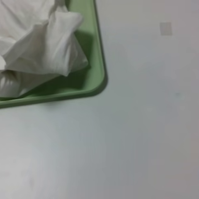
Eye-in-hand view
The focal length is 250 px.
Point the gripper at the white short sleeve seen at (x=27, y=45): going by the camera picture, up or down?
up
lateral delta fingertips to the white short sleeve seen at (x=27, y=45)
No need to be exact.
8 cm left
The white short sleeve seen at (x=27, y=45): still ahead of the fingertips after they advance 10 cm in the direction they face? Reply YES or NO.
YES
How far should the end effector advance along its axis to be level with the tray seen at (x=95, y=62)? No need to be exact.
31 cm
